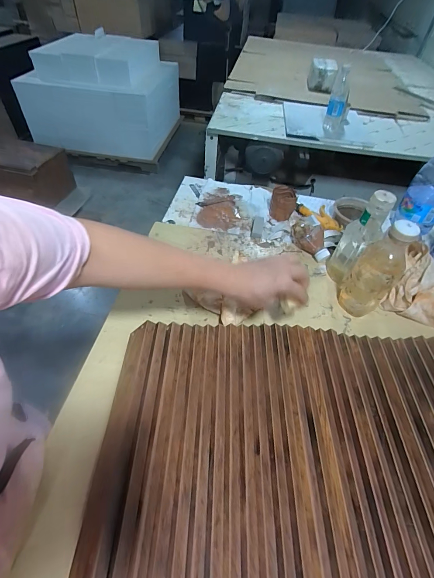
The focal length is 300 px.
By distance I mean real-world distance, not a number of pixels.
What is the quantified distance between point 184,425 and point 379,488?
0.25m

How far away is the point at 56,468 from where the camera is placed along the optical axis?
0.41 m

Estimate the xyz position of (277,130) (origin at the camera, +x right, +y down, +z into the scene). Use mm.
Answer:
(244, -637, 1195)

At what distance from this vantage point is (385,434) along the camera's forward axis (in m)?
0.40

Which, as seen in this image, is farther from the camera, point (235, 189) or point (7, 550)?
point (235, 189)

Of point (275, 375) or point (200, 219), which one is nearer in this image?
point (275, 375)

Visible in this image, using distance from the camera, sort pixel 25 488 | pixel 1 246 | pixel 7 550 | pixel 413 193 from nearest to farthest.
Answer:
1. pixel 1 246
2. pixel 7 550
3. pixel 25 488
4. pixel 413 193

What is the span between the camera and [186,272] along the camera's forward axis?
0.40 m

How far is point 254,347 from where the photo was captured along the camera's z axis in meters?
0.49

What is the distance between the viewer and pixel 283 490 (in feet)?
1.17

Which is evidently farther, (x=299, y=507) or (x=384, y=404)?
(x=384, y=404)

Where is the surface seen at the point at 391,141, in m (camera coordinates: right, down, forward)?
(0.719, -0.607, 1.219)

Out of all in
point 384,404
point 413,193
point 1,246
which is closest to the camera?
point 1,246

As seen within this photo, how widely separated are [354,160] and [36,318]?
1.84 m

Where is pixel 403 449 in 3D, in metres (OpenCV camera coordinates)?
(0.245, 0.211, 0.390)

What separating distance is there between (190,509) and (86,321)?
1598mm

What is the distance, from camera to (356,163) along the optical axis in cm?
154.6

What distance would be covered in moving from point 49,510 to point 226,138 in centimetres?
125.5

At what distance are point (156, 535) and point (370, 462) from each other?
0.883ft

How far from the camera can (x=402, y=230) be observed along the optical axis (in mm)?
460

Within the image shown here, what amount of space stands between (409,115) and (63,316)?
2.08 metres

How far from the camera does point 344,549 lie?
0.32 m

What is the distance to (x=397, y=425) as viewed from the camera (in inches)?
16.11
